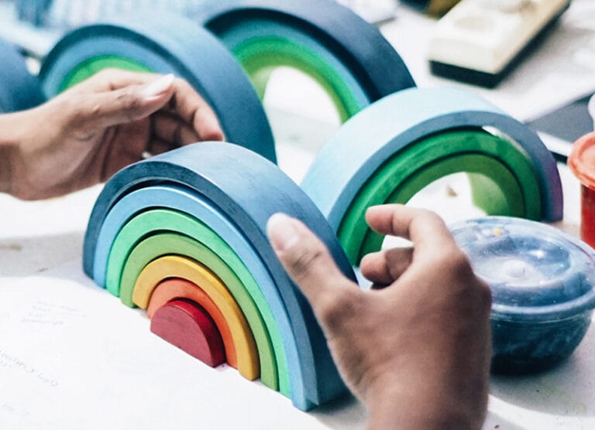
Which has the lower depth value, the blue outer arch at 250,216 or the green arch at 436,162?
The blue outer arch.

How wide does the blue outer arch at 250,216 measure? Roughly is fine.
~177 millimetres.

Okay, and how long is the small red wooden block? Roughly is fine.
~53 millimetres.

How far do you reckon the yellow arch at 213,292 is from the green arch at 436,162? Roughly is fine.
~195 millimetres.

If you measured the yellow arch at 213,292 with a tape, what would you get along its longest side? Roughly is fine.
~96 millimetres.

What would a ruler say the green arch at 436,162 is, lengthwise? Roughly is fine.
~134 millimetres.

